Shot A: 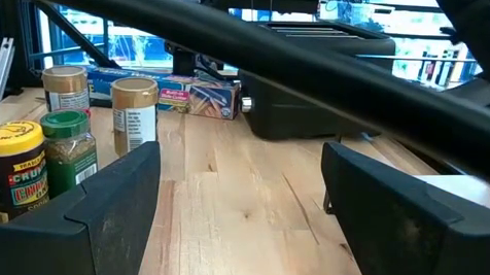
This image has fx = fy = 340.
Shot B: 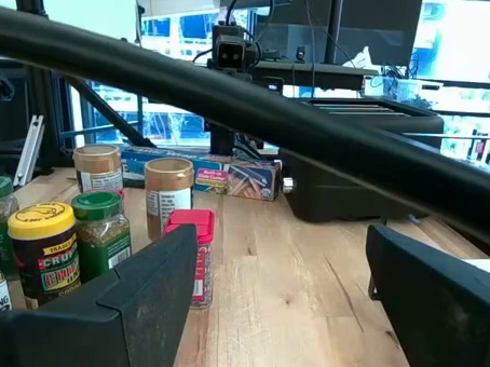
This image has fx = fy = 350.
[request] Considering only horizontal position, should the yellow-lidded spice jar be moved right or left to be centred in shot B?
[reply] right
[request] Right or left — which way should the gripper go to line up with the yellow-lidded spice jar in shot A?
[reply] left
